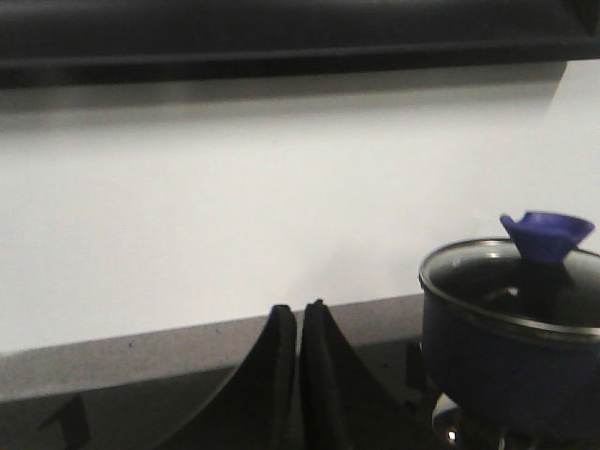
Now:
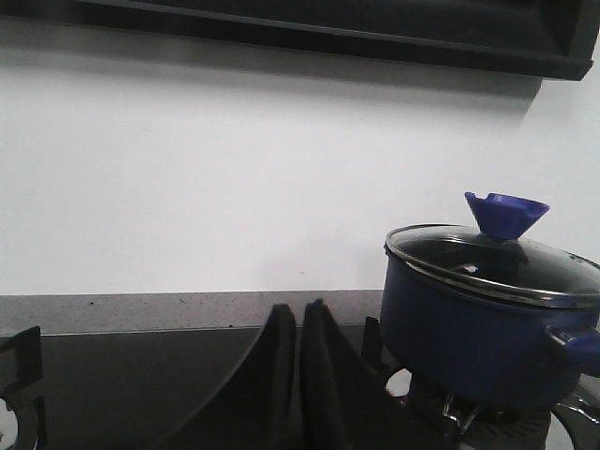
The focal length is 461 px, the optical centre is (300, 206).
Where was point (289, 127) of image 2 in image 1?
[303, 148]
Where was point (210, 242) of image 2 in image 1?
[238, 271]
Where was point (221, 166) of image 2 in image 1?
[240, 196]
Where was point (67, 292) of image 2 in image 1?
[106, 335]
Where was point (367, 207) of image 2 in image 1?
[394, 216]
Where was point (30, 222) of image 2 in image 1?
[61, 276]
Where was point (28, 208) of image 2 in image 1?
[57, 263]
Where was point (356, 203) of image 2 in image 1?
[381, 214]
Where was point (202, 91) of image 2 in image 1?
[211, 125]
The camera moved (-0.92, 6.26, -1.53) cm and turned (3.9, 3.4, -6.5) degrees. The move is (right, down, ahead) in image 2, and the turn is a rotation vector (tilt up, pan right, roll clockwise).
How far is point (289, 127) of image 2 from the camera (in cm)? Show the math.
In image 1: (303, 148)
Lens distortion: small
Corrected for the turn = (303, 148) rotated by (-3.9, -3.4, 6.5) degrees = (280, 179)
Disparity in y = 179 - 127 = 52 px
Pixels from centre = 179 - 206 = -27 px
Depth = (focal length · move down - pixels from centre · move ahead) / disparity = (461 · 6.26 - (-27) · (-1.53)) / 52 = (2885.86 - 41.31) / 52 = 2844.55 / 52 = 54.7 cm
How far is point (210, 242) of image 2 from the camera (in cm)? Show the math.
In image 1: (238, 271)
Lens distortion: small
Corrected for the turn = (238, 271) rotated by (-3.9, -3.4, 6.5) degrees = (200, 295)
Disparity in y = 295 - 242 = 53 px
Pixels from centre = 295 - 206 = 89 px
Depth = (focal length · move down - pixels from centre · move ahead) / disparity = (461 · 6.26 - 89 · (-1.53)) / 53 = (2885.86 - (-136.17)) / 53 = 3022.03 / 53 = 57.0 cm
